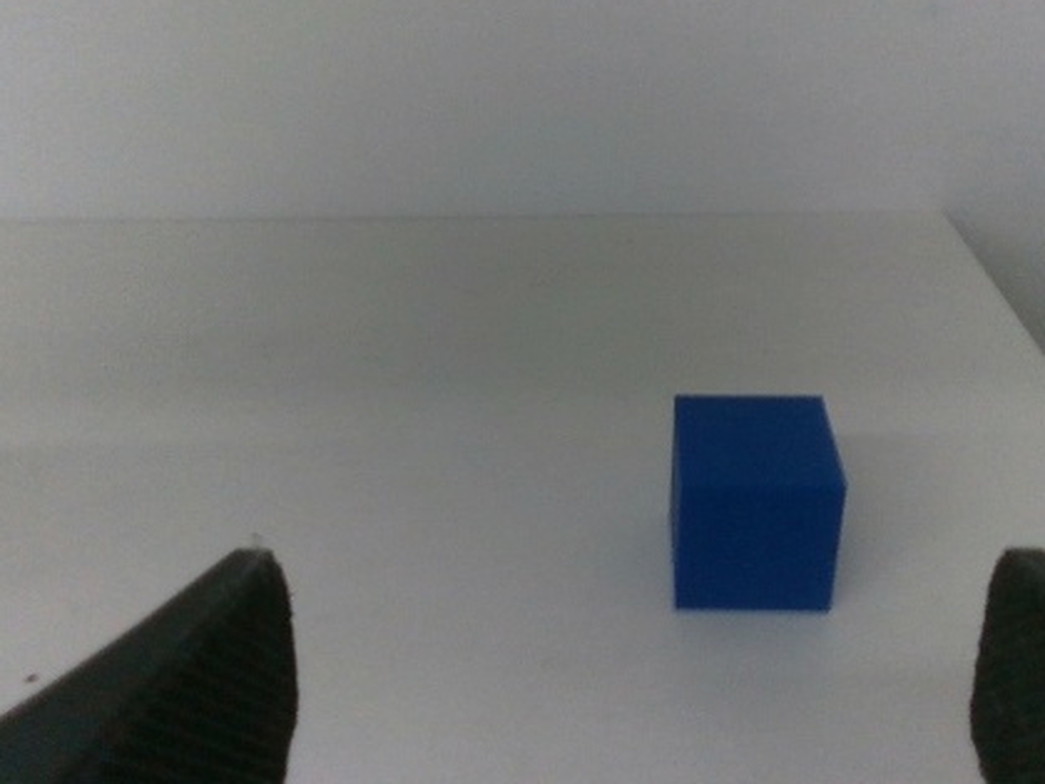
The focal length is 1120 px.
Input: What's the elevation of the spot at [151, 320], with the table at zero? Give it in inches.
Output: 0.0
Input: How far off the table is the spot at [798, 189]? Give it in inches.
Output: 0.9
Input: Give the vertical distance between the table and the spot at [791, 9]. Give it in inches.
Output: 4.9
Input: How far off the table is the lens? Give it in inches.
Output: 10.4
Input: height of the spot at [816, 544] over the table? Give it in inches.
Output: 1.4
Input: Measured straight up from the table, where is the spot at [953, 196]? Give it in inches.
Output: 0.8
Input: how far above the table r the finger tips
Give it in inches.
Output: 7.0
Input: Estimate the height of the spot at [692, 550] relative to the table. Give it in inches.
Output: 1.2
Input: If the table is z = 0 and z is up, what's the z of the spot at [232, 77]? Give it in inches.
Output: 3.2
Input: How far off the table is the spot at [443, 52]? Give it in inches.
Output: 3.8
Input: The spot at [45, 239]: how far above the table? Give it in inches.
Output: 0.0
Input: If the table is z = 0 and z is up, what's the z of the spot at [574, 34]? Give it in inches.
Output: 4.3
